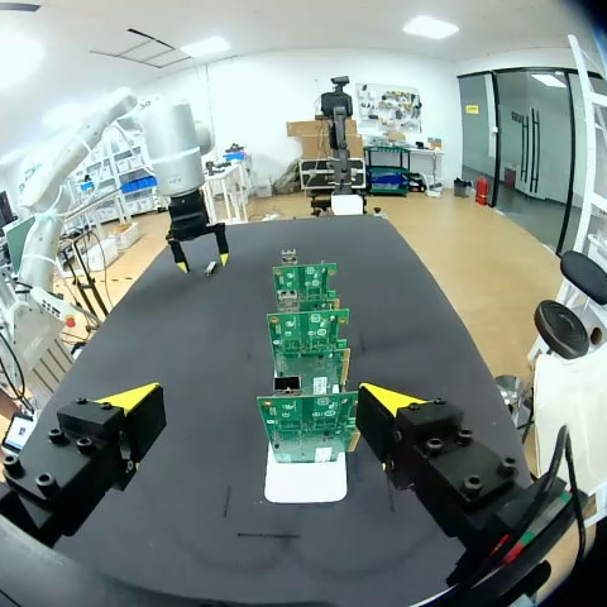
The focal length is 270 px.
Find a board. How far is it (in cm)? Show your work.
Position in the image: (302, 285)
Endpoints: (276, 289), (328, 286)
Span in pixels = sqrt((328 - 276)^2 + (289 - 286)^2) = 52 px
Actual span ≈ 5.4 cm
Distance from the camera = focal length * actual span / span in pixels = 270 * 5.4 / 52 = 28.0 cm
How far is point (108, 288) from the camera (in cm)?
229.2
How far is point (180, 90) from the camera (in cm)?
317.8
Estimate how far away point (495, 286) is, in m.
1.533
